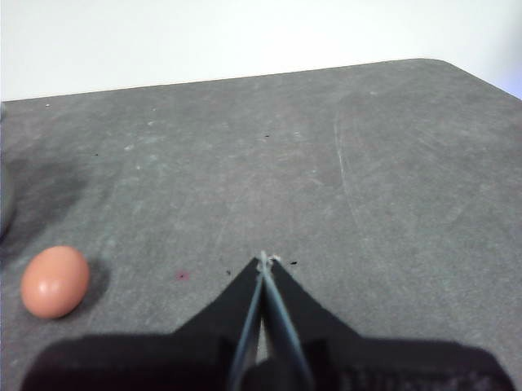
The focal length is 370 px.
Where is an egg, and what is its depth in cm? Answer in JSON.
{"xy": [55, 280], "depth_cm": 25.2}
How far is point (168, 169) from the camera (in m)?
0.434
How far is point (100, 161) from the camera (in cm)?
46.2
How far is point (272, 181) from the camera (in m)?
0.395
